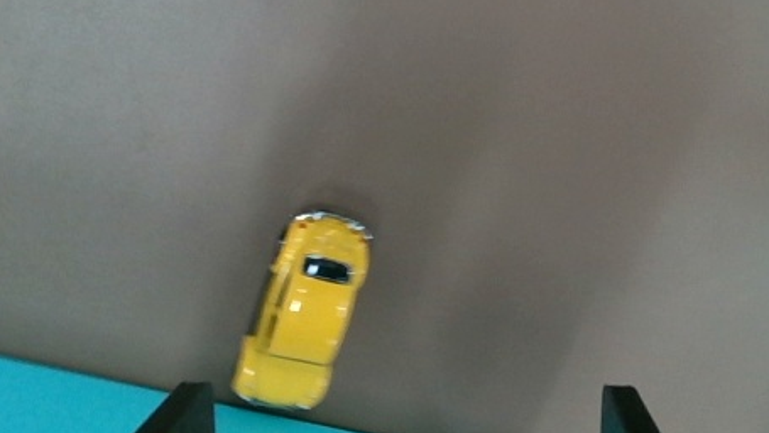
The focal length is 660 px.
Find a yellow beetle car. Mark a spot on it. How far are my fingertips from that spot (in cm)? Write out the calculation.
Where the fingertips would meet: at (410, 397), depth ≈ 16.4 cm
Yellow beetle car: at (289, 349), depth ≈ 31.5 cm
Ahead = object depth − fingertip depth = 31.5 − 16.4 = 15.1 cm
Right of the fingertips ≈ -6.8 cm
Down from the fingertips ≈ 3.4 cm
Distance = √(ahead² + right² + down²) = √(15.1² + (-6.8)² + 3.4²) = 16.9 cm
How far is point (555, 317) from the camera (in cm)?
39.4
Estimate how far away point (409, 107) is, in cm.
33.8
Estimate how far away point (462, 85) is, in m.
0.34
